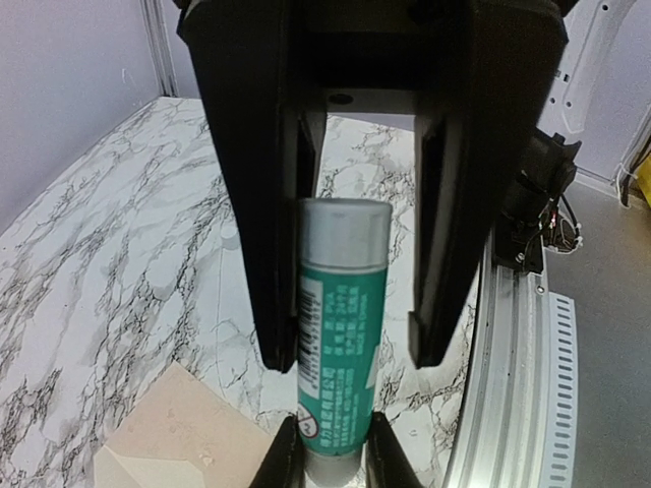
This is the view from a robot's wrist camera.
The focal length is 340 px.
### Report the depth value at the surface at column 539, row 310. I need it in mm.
Maybe 333 mm.

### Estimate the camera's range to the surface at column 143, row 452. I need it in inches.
It's about 9.1 in away.

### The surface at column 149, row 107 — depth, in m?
0.637 m or so.

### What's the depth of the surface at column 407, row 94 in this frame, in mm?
I'd say 85 mm.

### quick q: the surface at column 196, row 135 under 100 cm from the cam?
Yes

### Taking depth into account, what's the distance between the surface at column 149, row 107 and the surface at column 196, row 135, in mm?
Just about 223 mm.

